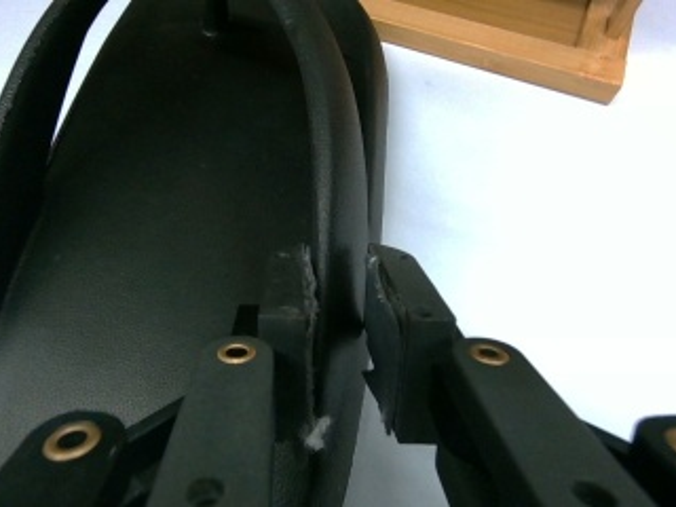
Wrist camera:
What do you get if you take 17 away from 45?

Twenty-eight

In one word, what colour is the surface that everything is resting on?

White

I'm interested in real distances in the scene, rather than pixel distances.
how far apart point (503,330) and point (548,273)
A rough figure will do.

~3 cm

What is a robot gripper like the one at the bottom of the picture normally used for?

It is used for grasping and moving objects.

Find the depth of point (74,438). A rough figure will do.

~6 cm

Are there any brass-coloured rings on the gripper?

Yes, there are brass-coloured rings on its dark arms.

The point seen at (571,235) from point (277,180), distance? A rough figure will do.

~10 cm

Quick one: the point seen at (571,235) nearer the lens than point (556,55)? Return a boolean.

True

